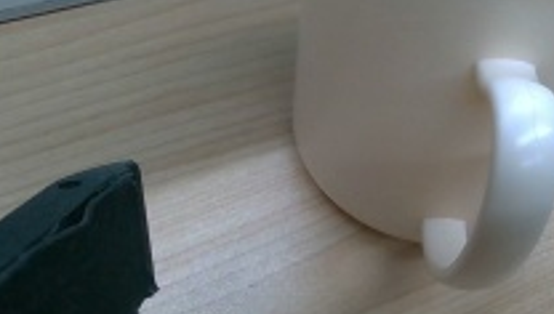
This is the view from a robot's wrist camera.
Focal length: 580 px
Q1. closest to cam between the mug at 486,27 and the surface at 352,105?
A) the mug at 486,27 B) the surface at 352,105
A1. A) the mug at 486,27

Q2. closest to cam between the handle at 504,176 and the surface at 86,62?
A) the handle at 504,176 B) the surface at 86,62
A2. A) the handle at 504,176

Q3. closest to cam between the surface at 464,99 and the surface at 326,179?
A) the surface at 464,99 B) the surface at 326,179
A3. A) the surface at 464,99

